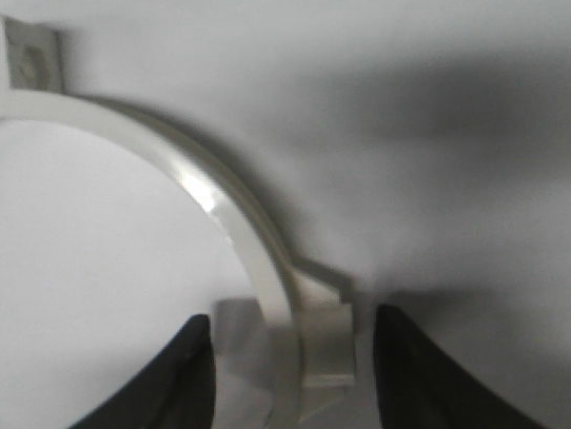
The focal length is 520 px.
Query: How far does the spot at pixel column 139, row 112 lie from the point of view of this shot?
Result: That's 11.4 cm.
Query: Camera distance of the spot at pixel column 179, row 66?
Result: Maybe 11.5 cm.
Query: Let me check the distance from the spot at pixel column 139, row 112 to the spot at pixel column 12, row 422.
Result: Around 8.4 cm, point to point.
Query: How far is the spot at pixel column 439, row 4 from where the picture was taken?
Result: Roughly 10.9 cm.
